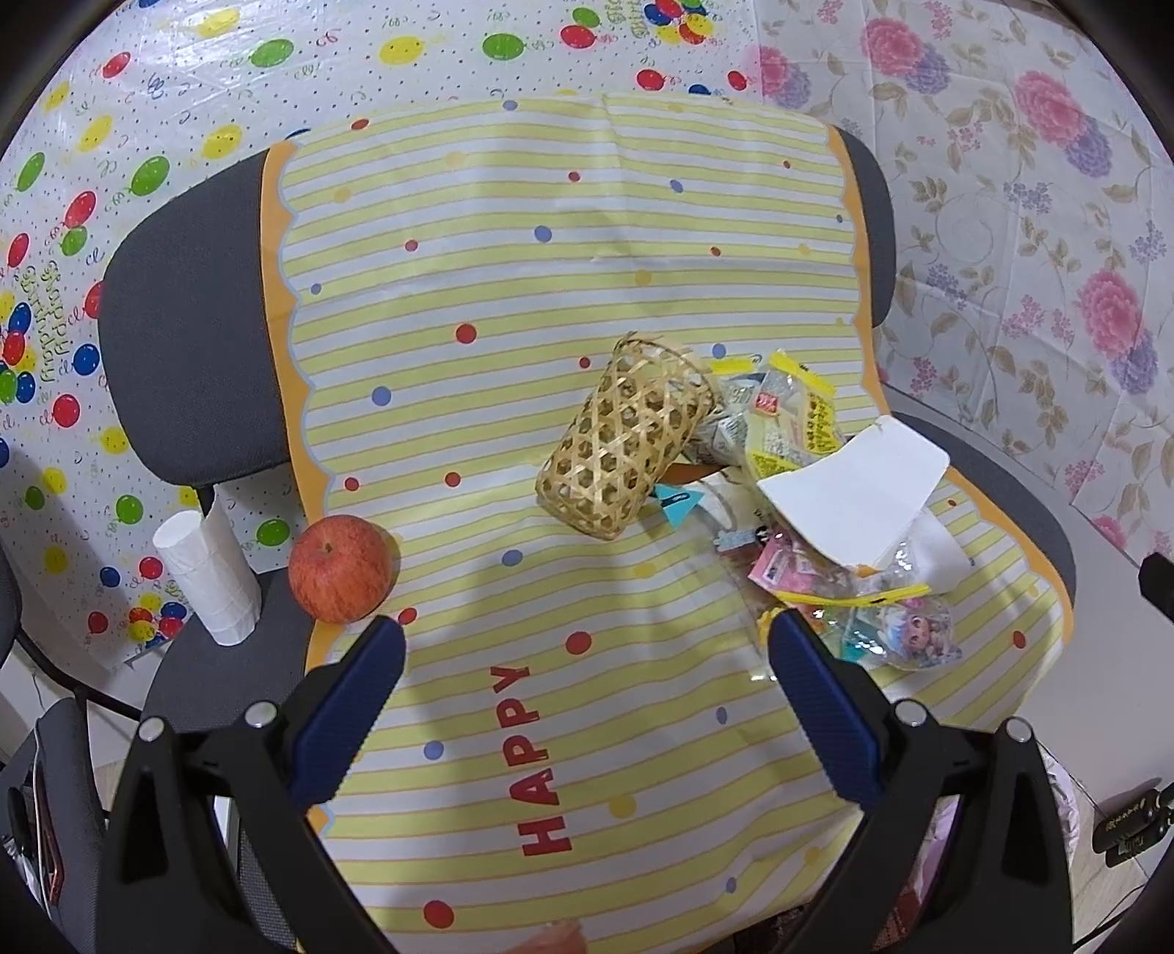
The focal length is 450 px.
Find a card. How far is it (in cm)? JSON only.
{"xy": [859, 496], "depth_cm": 24.8}
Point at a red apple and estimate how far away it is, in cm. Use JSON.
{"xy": [342, 558], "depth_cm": 26.3}
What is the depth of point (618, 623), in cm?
25.2
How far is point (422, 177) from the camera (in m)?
0.26
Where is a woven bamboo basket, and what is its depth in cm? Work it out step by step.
Location: (624, 437)
Opposite edges: (573, 528), (681, 349)
Size in pixels = √((681 − 573)² + (528 − 349)²) = 209 px
Actual size ≈ 14.1 cm
Depth = focal length × actual size / size in pixels = 450 × 14.1 / 209 = 30.4 cm
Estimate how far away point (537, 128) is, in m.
0.27
